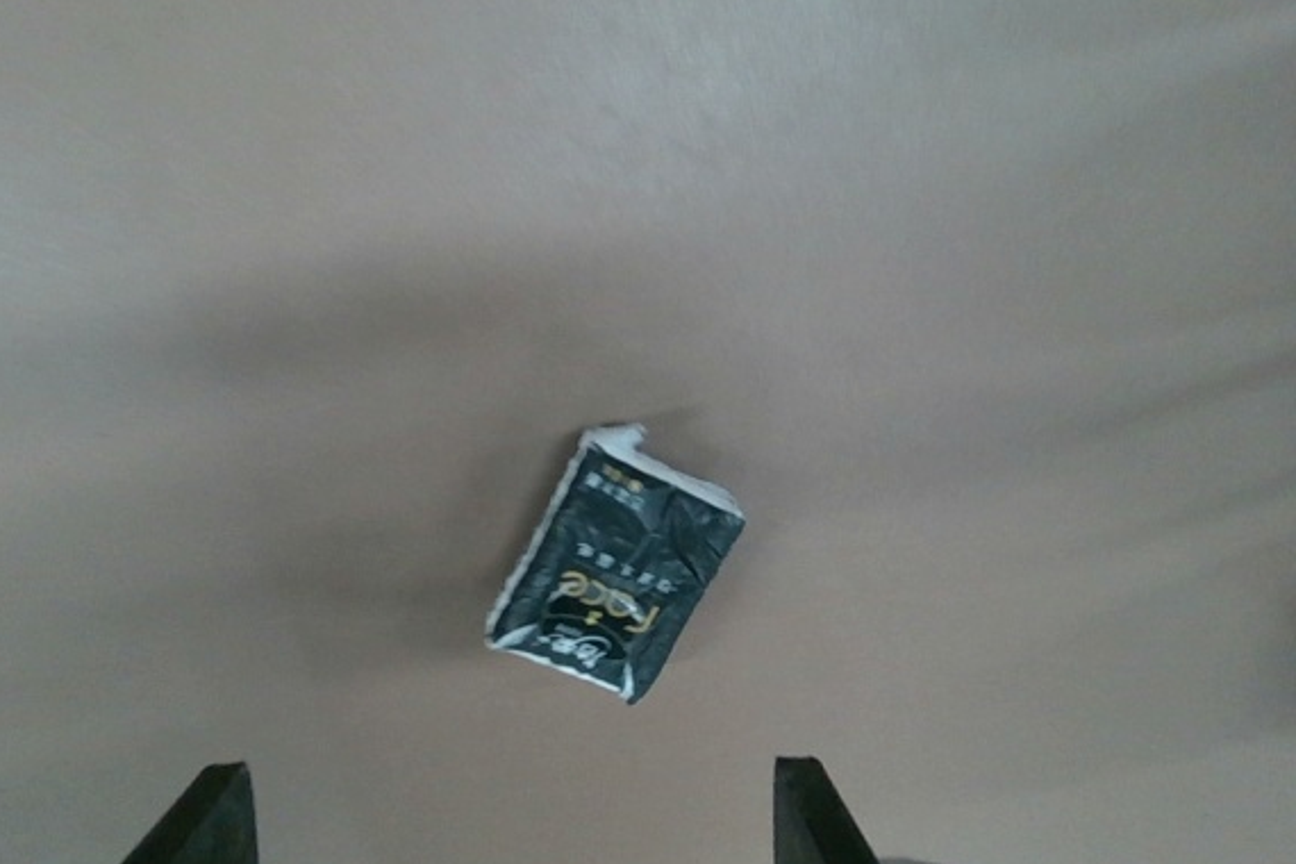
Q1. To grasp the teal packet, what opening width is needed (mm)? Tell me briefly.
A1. Looks like 54 mm.

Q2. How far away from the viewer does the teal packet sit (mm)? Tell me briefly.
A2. 266 mm, roughly.

